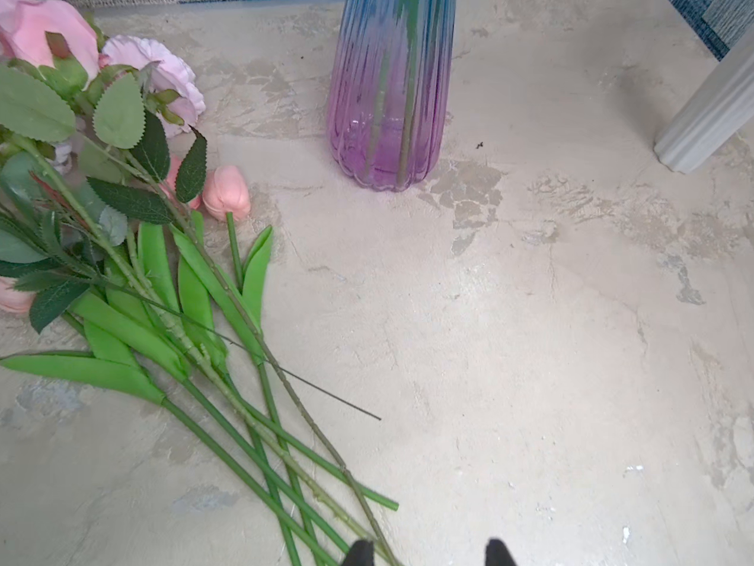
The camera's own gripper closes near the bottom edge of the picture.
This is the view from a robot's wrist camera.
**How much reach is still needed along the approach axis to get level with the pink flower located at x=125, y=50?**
11.4 in

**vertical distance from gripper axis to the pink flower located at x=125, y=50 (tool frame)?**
up: 5.2 in

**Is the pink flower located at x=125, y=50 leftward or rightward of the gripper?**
left

